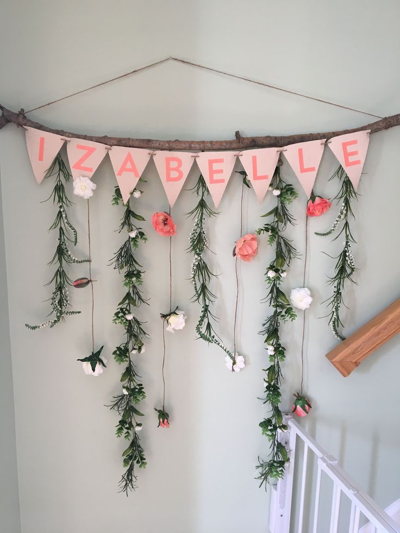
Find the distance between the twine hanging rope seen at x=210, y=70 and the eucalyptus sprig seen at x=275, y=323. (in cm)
about 74 cm
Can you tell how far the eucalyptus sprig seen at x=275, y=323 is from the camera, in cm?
about 129 cm
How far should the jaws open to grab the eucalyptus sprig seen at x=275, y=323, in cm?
about 9 cm
